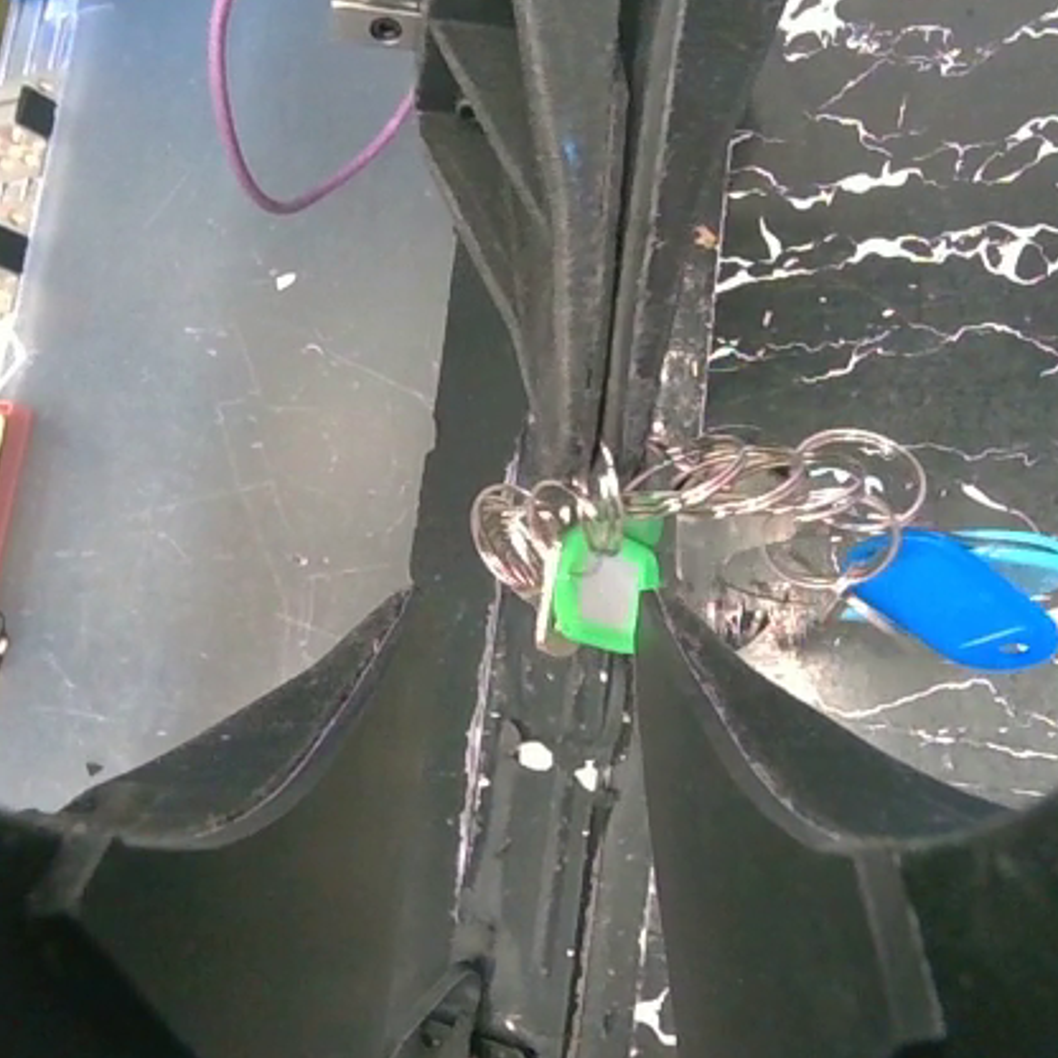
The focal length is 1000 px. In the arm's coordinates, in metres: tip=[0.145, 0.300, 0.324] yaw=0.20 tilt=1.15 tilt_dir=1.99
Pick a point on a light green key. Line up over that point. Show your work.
Light green key: pixel (598, 581)
Where the gripper would land: (579, 623)
Gap right in the image ~ 0.003 m
Gap up in the image ~ 0.008 m
Image right, in the arm's axes = (cos(yaw), sin(yaw)) = (cos(0.20), sin(0.20)) = (0.980, 0.199)
Image up, in the arm's axes = (-sin(yaw), cos(yaw)) = (-0.199, 0.980)
Move = gap right * image right + gap up * image up = 0.003 * (0.980, 0.199) + 0.008 * (-0.199, 0.980) = (0.001, 0.008) m
Goal = tip + move = (0.145, 0.300) + (0.001, 0.008) = (0.146, 0.308) m
Length of the move = sqrt(0.001**2 + 0.008**2) = 0.008 m
Lined up before moving (within 0.02 m)? 0.008 < 0.02, so yes
